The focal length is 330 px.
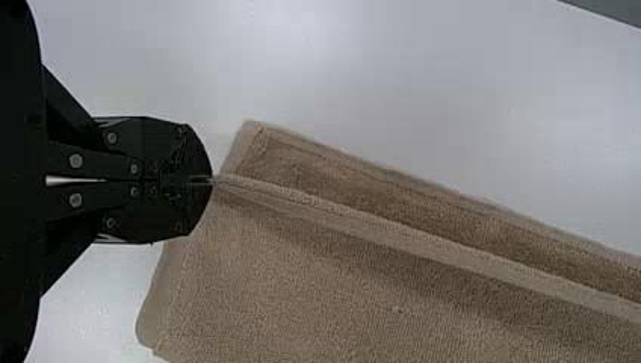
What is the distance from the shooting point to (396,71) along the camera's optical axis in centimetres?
27.0

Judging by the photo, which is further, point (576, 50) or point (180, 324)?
point (576, 50)

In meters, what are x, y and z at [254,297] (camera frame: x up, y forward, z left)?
(-0.082, 0.230, 0.046)

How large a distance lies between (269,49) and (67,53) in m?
0.176

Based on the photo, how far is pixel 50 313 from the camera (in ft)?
0.783

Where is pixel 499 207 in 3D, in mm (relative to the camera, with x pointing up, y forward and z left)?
(-21, 245, -135)

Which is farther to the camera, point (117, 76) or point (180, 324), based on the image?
point (117, 76)

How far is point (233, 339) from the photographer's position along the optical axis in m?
0.229

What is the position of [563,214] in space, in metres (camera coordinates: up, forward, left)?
(-0.025, 0.244, -0.183)

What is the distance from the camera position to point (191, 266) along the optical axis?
23.5cm

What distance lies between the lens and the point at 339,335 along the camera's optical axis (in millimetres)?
229

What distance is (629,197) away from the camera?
0.246m

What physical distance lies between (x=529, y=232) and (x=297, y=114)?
0.652ft

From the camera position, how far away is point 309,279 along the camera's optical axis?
23.3 cm

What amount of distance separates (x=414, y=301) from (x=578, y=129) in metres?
0.189

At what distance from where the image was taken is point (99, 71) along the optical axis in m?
0.276

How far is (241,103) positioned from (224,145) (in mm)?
38

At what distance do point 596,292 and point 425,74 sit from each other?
0.204 m

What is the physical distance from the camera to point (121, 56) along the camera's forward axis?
0.278 metres

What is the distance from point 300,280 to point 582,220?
0.708 feet
